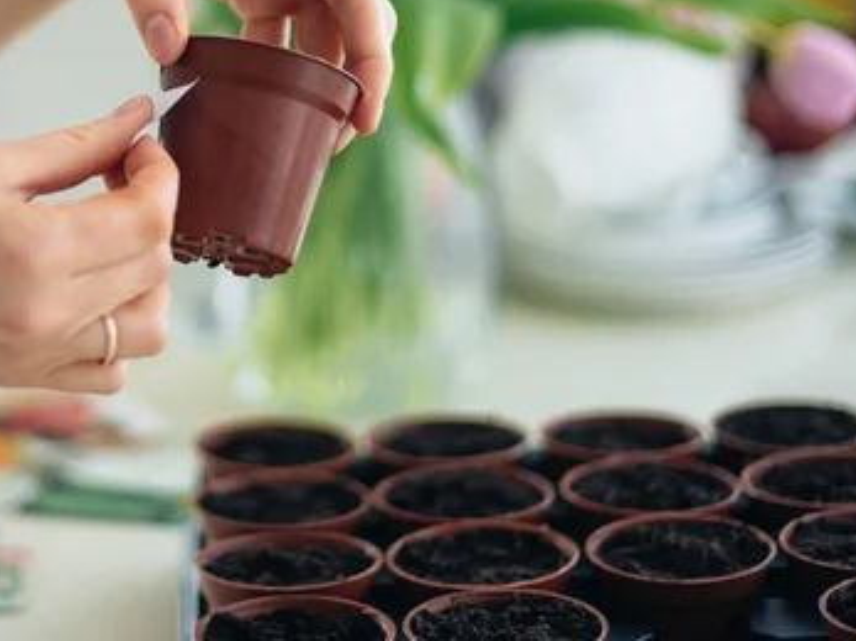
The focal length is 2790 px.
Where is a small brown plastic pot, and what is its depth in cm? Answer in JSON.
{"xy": [250, 149], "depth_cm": 92.2}
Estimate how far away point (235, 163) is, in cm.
92.3
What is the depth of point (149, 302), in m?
0.88
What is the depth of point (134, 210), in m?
0.86
